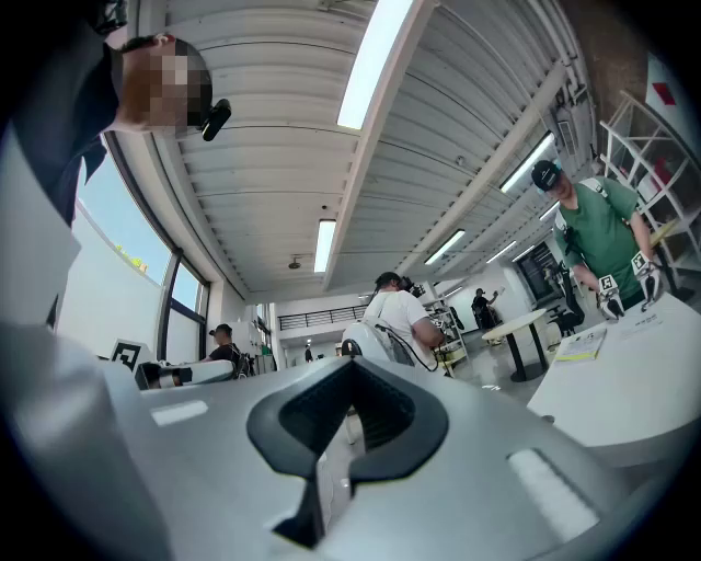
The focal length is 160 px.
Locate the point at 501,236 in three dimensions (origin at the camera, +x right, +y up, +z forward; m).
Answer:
(4.097, 1.075, 3.625)

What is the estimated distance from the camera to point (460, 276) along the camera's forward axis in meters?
4.456

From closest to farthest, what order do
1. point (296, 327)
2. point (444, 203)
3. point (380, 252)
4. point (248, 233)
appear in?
point (248, 233) < point (444, 203) < point (380, 252) < point (296, 327)

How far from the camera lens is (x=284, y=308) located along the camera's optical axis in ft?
14.203

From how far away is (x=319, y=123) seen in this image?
1151 mm

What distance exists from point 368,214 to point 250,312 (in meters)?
3.628

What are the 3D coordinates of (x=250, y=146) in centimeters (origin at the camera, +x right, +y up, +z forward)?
(-95.9, 118.6, 113.7)

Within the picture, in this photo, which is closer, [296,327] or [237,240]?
[237,240]

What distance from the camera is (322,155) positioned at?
1.437 metres

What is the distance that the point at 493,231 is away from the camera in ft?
10.956

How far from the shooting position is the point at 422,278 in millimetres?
4759

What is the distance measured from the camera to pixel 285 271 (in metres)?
3.178

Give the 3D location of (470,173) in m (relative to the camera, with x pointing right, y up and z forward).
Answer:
(1.753, 1.524, 1.943)

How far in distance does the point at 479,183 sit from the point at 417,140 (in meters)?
1.357

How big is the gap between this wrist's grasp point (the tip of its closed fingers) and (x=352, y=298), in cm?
486.0

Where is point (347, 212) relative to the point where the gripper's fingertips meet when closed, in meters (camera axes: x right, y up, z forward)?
(-0.072, 0.828, 1.851)

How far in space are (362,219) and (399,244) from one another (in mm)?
1232

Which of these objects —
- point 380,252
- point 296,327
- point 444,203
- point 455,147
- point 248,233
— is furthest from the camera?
point 296,327

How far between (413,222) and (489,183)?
4.668 feet

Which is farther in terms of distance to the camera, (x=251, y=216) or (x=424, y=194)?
(x=424, y=194)

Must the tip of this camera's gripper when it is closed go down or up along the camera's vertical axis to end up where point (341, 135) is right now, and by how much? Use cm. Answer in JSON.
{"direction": "up", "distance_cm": 139.2}

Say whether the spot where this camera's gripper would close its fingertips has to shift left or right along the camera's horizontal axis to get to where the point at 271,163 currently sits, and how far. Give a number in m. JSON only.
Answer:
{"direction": "left", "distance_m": 0.825}

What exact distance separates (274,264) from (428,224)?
3004 mm

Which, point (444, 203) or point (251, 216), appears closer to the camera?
point (251, 216)

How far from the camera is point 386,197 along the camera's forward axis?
7.045ft

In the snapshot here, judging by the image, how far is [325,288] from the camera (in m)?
4.006

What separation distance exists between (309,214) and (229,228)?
112.5 cm
